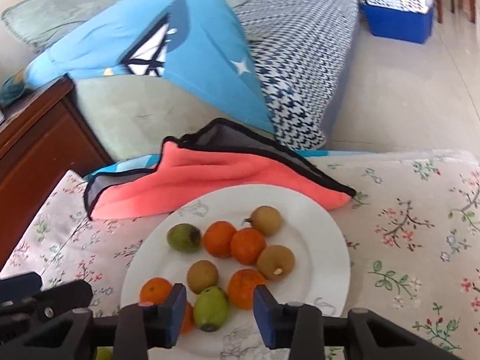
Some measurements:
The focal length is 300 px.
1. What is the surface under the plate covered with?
It is covered with a pale cloth printed with small flowers.
2. Tell me how wide the green fruit near (211,308) is. I need it in mm. Number only.
30
3. Where along the depth axis is the flowered cloth near (421,232), counting from the camera? I need it in mm. Number only.
214
4. Could you estimate how far the green fruit near (211,308) is from the camera? I need it in mm. Number only.
215
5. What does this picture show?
A gripper reaches toward a white plate of orange, green and brown round fruits, with a pink and black cloth item beside it and bedding in the background.
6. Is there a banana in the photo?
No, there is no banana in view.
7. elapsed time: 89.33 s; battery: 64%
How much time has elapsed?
89.33 s
